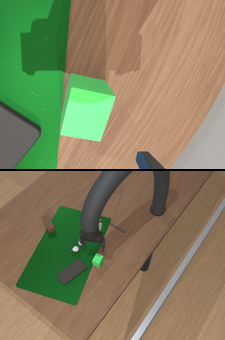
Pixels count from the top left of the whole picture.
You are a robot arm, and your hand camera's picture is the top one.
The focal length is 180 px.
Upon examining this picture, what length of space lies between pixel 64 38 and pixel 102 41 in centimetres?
4.0

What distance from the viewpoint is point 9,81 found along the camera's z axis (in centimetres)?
17.9

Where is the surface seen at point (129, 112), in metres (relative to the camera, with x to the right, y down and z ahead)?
(0.022, 0.034, 0.228)

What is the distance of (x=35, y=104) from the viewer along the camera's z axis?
19.4 cm

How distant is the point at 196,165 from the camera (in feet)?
1.344

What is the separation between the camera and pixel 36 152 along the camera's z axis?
21.5cm

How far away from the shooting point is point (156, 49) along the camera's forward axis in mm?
211

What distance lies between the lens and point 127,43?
0.655 feet

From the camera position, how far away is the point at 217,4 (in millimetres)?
213

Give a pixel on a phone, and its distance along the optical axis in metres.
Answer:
(3, 138), 0.189 metres

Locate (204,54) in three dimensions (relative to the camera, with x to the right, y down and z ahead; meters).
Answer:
(0.127, -0.040, 0.229)

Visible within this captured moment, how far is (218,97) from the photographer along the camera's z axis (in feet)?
1.442

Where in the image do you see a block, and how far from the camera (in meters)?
[86, 107], 0.160 meters

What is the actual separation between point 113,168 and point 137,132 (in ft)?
0.223
